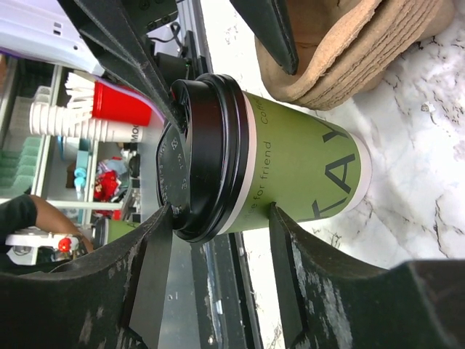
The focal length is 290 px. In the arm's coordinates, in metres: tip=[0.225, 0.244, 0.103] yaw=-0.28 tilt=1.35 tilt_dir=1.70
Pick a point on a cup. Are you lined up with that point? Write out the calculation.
Cup: pixel (251, 153)
Where the gripper would land if lowered vertically: (347, 219)
Gap right in the image: about 0.030 m, after correcting for the viewing angle (in raw pixels, the point is left of the landing spot)
Gap up in the image: about 0.024 m
Image right, in the arm's axes = (cos(yaw), sin(yaw)) = (cos(-0.28), sin(-0.28)) = (0.961, -0.276)
Image up, in the arm's axes = (-sin(yaw), cos(yaw)) = (0.276, 0.961)
Move = gap right * image right + gap up * image up = 0.030 * (0.961, -0.276) + 0.024 * (0.276, 0.961) = (0.035, 0.015) m
Goal = tip + move = (0.225, 0.244) + (0.035, 0.015) = (0.260, 0.259) m
Length of the move = sqrt(0.035^2 + 0.015^2) = 0.038 m
Lined up (within 0.02 m)? 0.038 >= 0.02, so no
